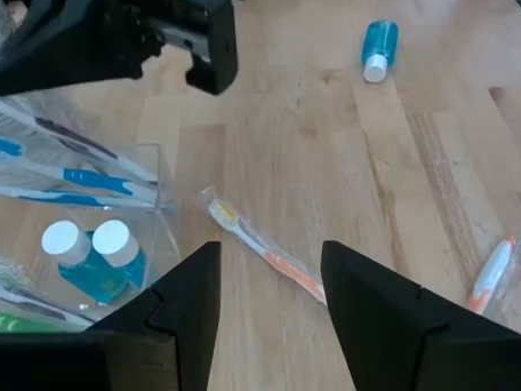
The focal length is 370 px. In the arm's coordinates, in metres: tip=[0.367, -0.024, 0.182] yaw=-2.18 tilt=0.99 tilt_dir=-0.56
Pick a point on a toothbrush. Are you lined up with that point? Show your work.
Toothbrush: at (223, 213)
Spot straight below the gripper: (268, 372)
Error right in the image ≈ -0.032 m
Error up in the image ≈ 0.124 m
Image right, in the arm's axes = (cos(yaw), sin(yaw)) = (cos(-2.18), sin(-2.18)) = (-0.572, -0.820)
Image up, in the arm's axes = (-sin(yaw), cos(yaw)) = (0.820, -0.572)
Move = error right * image right + error up * image up = -0.032 * (-0.572, -0.820) + 0.124 * (0.820, -0.572) = (0.120, -0.045) m
Target = tip + move = (0.367, -0.024) + (0.120, -0.045) = (0.487, -0.069) m
Length of the move = sqrt(0.120^2 + (-0.045)^2) = 0.128 m
Lined up (within 0.02 m)? 0.128 >= 0.02, so no
